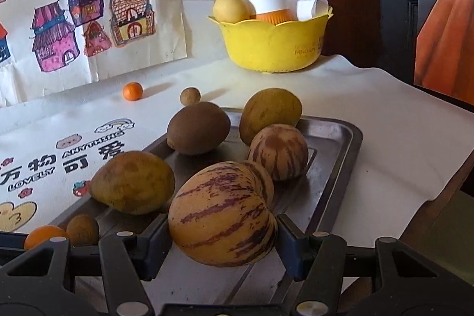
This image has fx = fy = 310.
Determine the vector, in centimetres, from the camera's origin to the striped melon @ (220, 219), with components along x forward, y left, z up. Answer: (11.9, 0.1, -2.8)
